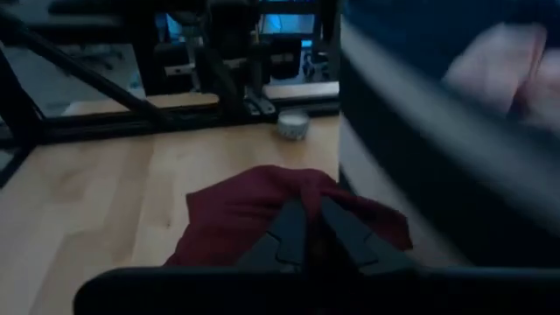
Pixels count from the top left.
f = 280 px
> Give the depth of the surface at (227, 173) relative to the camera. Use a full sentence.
In camera coordinates, the surface at (227, 173) has a depth of 45.9 centimetres.
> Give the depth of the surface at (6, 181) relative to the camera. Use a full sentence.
In camera coordinates, the surface at (6, 181) has a depth of 43.0 centimetres.
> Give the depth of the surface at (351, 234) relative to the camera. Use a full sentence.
In camera coordinates, the surface at (351, 234) has a depth of 7.2 centimetres.
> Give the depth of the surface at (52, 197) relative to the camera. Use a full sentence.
In camera coordinates, the surface at (52, 197) has a depth of 40.5 centimetres.
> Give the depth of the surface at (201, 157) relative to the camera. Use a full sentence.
In camera coordinates, the surface at (201, 157) has a depth of 49.7 centimetres.
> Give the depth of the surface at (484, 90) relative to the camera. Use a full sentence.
In camera coordinates, the surface at (484, 90) has a depth of 11.9 centimetres.
